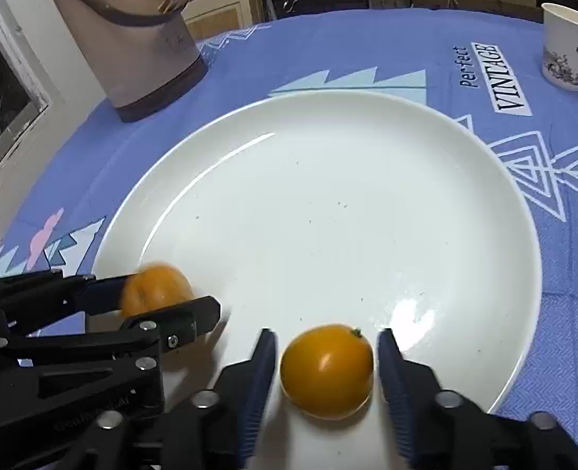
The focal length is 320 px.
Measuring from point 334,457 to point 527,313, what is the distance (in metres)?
0.101

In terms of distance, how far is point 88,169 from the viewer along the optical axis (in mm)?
374

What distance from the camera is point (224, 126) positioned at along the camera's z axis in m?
0.241

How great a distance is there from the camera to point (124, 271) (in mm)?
200

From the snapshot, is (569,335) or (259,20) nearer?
(569,335)

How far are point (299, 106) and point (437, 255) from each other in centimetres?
15.0

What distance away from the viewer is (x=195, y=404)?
7.1cm

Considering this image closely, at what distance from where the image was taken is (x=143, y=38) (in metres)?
0.329

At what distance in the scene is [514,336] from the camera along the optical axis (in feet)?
0.331

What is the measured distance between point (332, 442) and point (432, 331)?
0.069 m

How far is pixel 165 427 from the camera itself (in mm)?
62

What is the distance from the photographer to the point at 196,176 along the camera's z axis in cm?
24.0

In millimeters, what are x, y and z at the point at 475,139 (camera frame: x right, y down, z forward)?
(106, -57, 159)

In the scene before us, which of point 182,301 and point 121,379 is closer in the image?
point 121,379

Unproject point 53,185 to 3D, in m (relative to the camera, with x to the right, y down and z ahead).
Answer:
(-0.359, -0.080, 0.391)

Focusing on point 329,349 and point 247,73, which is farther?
point 247,73

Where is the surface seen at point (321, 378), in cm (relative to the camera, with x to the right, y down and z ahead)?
(1.0, 4.6, 9.6)

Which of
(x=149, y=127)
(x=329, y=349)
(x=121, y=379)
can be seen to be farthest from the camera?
(x=149, y=127)

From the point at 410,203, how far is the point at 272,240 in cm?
8.6

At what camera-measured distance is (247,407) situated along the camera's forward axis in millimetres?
73

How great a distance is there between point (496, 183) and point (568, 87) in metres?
0.232

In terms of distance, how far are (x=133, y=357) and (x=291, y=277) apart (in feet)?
0.334

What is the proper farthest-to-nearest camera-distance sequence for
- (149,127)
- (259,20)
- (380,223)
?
(259,20), (149,127), (380,223)
